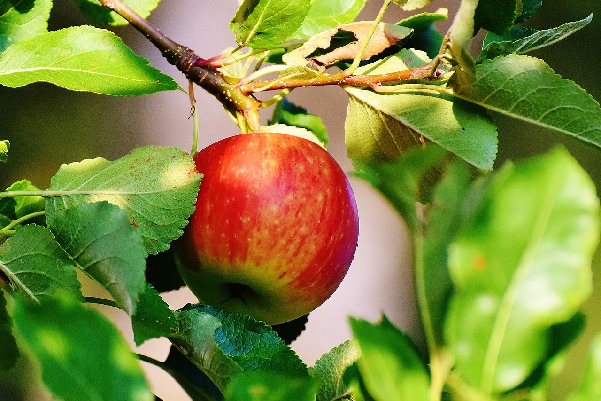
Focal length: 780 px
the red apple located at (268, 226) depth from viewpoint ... 29cm
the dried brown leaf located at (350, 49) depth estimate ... 32cm
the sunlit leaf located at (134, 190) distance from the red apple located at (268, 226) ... 5cm
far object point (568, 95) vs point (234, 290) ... point (234, 290)
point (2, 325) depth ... 27cm
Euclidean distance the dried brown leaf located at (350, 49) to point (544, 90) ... 8cm
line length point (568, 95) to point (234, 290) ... 16cm
